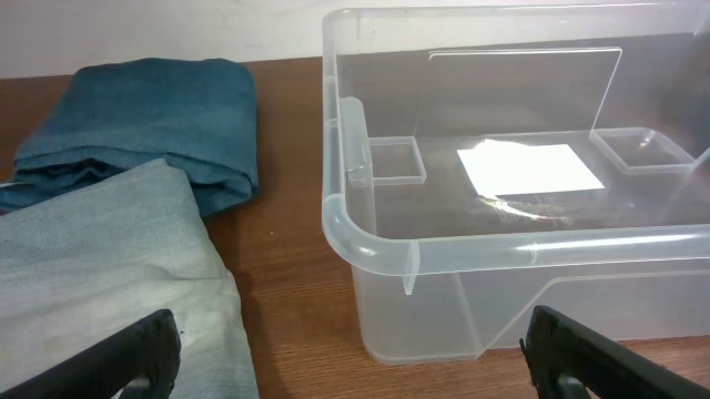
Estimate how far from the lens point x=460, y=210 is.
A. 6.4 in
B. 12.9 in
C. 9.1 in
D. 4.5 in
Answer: B.
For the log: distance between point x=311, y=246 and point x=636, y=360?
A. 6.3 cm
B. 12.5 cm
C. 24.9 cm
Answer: C.
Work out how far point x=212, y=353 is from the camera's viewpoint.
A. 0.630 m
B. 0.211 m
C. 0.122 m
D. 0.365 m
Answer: B.
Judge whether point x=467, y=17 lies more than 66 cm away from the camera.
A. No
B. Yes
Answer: A.
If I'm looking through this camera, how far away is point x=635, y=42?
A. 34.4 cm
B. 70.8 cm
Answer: A.
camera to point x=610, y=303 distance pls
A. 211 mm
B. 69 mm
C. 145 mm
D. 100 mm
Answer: A.
